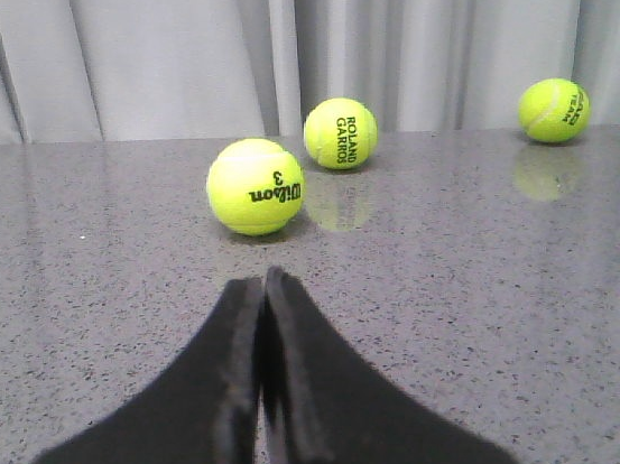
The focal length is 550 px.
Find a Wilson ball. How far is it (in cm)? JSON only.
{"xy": [256, 187], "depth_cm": 35.0}
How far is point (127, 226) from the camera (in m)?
0.409
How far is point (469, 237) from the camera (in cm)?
36.6
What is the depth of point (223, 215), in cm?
36.2
